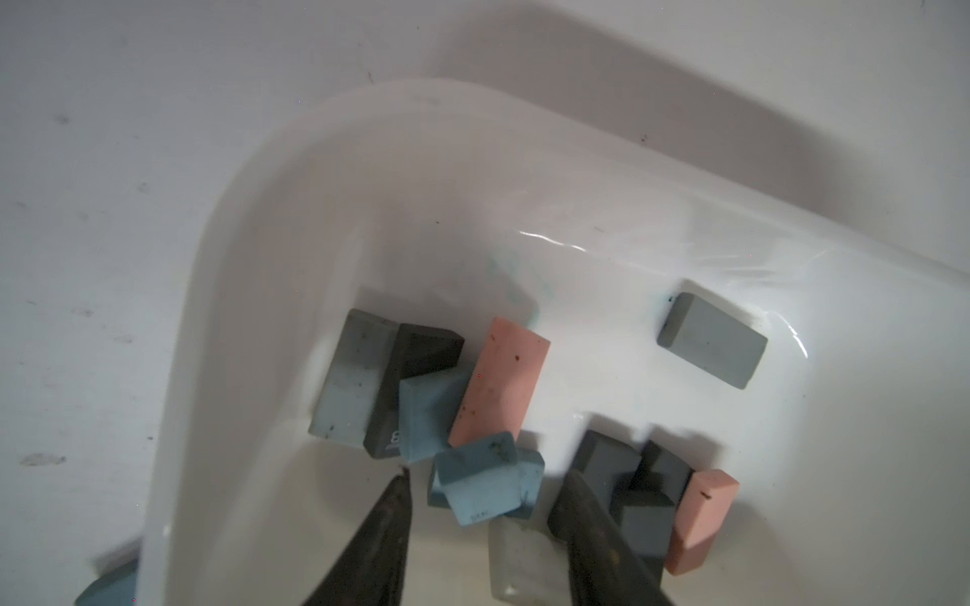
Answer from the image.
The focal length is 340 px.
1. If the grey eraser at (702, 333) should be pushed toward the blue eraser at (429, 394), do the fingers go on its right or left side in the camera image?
right
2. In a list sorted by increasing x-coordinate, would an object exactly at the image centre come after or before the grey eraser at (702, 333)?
before
